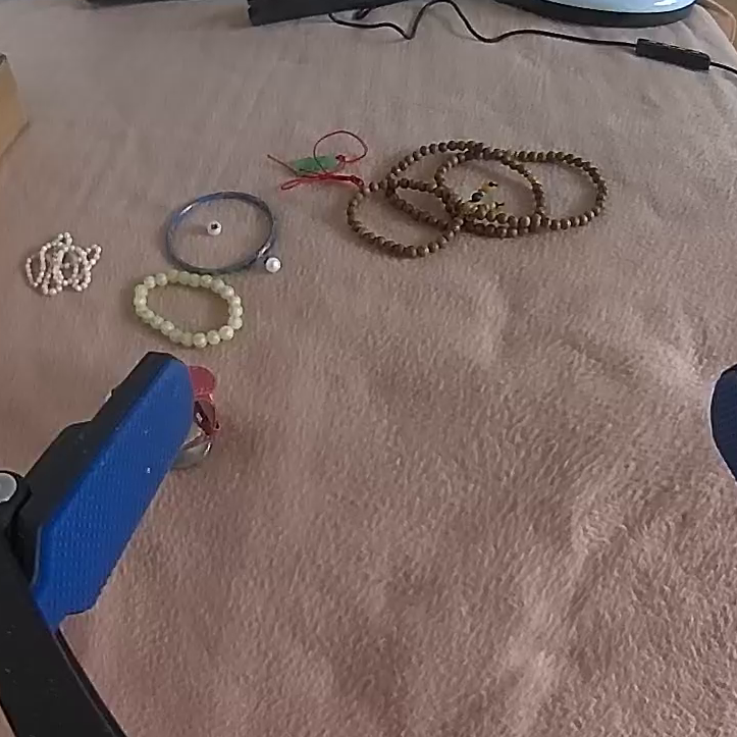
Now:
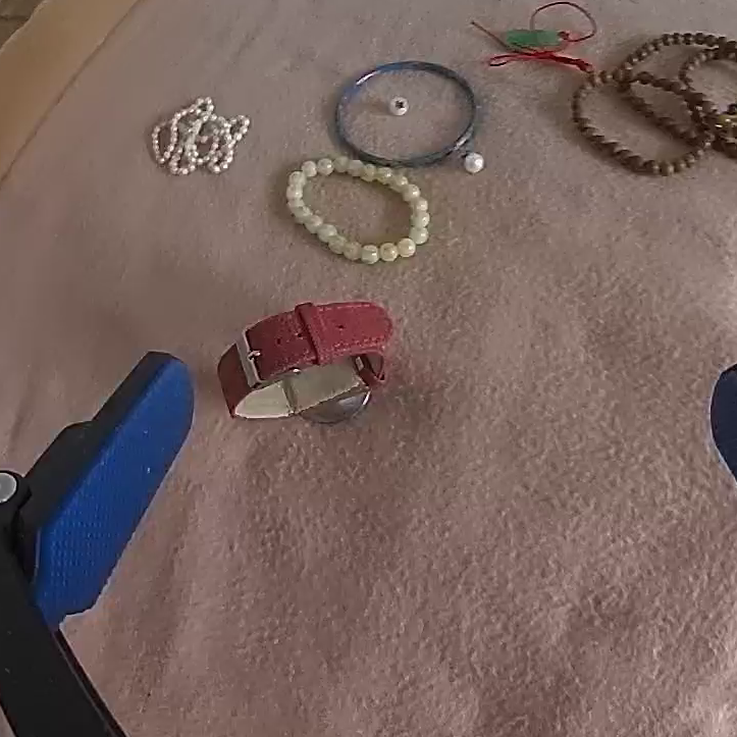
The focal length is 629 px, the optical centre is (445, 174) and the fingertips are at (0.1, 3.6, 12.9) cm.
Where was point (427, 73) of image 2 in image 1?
[235, 201]
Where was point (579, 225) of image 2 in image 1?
[356, 302]
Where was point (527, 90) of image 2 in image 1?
[312, 205]
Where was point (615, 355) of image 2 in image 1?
[392, 393]
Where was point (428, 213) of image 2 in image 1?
[241, 306]
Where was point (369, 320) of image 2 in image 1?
[206, 388]
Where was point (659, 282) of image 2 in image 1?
[422, 336]
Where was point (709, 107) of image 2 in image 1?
[456, 199]
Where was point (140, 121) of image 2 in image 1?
[14, 255]
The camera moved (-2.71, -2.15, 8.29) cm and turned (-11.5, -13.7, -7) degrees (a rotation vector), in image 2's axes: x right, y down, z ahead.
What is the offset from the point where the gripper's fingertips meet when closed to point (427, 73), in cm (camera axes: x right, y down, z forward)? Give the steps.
In image 1: (235, 201)
Lens distortion: too large to triangulate
Depth: about 32.5 cm
Right of the camera = (x - centre x) * depth / focal length = (427 - 445) * 32.5 / 629 = -0.9 cm
Down from the camera = (y - centre y) * depth / focal length = (73 - 174) * 32.5 / 629 = -5.2 cm
Offset = (right, down, depth) - fingertips = (-0.9, -5.2, 32.5) - (0.1, 3.6, 12.9) = (-1.0, -8.8, 19.6) cm
Between the fingers? no
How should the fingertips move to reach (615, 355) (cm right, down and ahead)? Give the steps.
In image 1: (392, 393)
Lens distortion: small
Corrected for the turn = (392, 393) rotated by (11.5, 13.7, 7) degrees = (525, 261)
Disparity in y = 261 - 355 = -94 px
Pixels from centre = 261 - 174 = 87 px
Depth = (focal length * move down - pixels from centre * move ahead) / disparity = (629 * (-2.15) - 87 * 8.29) / (-94) = (-1352.35 - 721.23) / (-94) = -2073.58 / (-94) = 22.1 cm
Right of the camera: about 6.3 cm
Down from the camera: about 6.7 cm
Offset = (right, down, depth) - fingertips = (6.3, 6.7, 22.1) - (0.1, 3.6, 12.9) = (6.2, 3.1, 9.2) cm
Between the fingers? no
